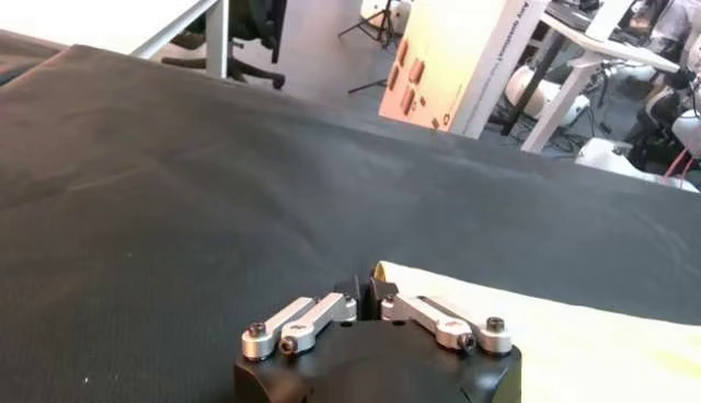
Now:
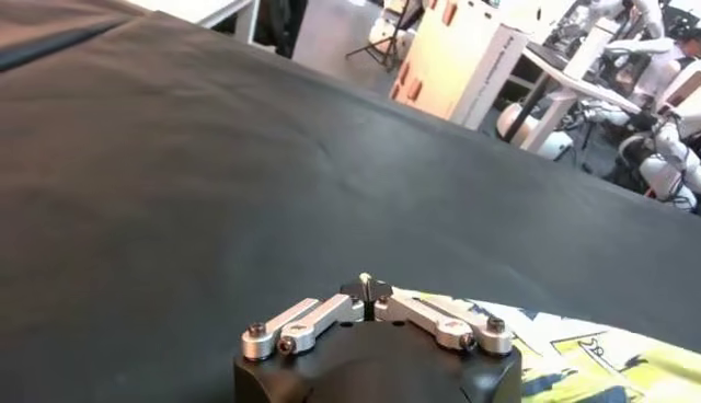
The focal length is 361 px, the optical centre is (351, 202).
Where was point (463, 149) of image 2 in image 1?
[498, 183]
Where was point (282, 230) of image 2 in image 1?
out of view
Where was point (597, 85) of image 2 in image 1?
[624, 44]
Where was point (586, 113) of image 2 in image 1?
[607, 71]
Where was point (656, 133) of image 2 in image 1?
[695, 89]
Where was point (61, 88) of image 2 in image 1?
out of view
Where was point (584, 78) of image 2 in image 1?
[610, 37]
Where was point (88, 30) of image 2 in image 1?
out of view
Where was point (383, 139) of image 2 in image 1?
[393, 195]
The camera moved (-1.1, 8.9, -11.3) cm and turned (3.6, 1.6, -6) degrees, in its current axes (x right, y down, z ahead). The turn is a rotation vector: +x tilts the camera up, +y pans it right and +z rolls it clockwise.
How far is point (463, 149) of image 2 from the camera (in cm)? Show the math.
Match in image 1: (498, 183)
Lens distortion: small
Corrected for the turn = (498, 183) rotated by (-3.6, -1.6, 6) degrees = (486, 221)
Parallax in y = 221 − 149 = 72 px
Pixels from centre = 221 − 202 = 19 px
Depth = (focal length × move down − pixels from centre × move ahead) / parallax = (361 × 8.9 − 19 × (-11.3)) / 72 = (3212.9 − (-214.7)) / 72 = 3427.6 / 72 = 47.6 cm
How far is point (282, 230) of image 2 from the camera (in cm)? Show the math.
Match in image 1: out of view, so can't triangulate
Estimated depth ≈ 25.9 cm
